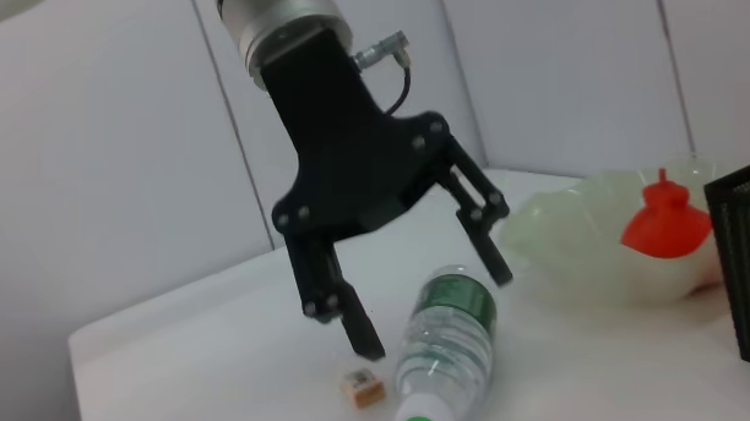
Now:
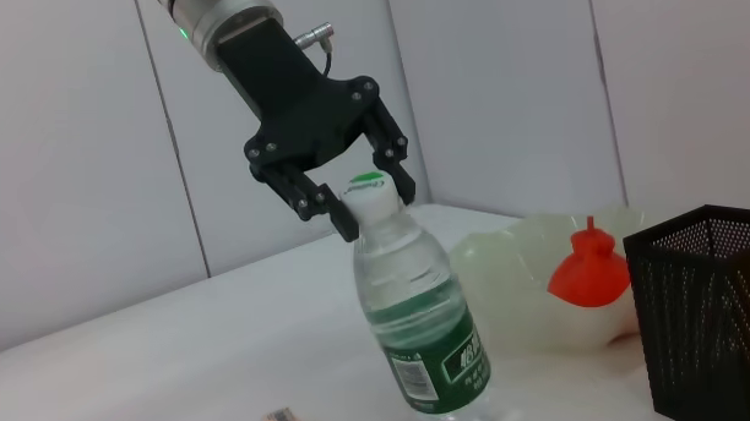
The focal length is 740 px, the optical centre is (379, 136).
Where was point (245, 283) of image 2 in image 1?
hidden
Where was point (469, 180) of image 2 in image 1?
[527, 142]
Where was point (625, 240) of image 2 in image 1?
[706, 187]
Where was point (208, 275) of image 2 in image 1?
[273, 247]
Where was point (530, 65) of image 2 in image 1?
[587, 20]
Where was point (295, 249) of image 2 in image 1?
hidden
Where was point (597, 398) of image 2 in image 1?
[680, 349]
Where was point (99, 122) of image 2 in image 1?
[159, 103]
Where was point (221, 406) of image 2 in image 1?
[299, 371]
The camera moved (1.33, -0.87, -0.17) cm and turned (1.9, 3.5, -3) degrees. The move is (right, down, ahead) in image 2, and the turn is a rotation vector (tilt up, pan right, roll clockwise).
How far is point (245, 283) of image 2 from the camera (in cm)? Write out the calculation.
Same point in image 1: hidden, so can't triangulate
Depth by eye ≈ 90.0 cm
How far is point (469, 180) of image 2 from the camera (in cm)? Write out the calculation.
Same point in image 1: (527, 142)
Lens distortion: small
Corrected for the turn = (527, 142) rotated by (-1.9, -3.5, 3) degrees = (479, 173)
Parallax in x = 479 - 469 = 10 px
Pixels from centre = 479 - 379 = 100 px
Depth = (focal length × move right - pixels from centre × move ahead) / parallax = (740 × 1.33 - 100 × (-0.17)) / 10 = (984.2 - (-17)) / 10 = 1001.2 / 10 = 100.1 cm
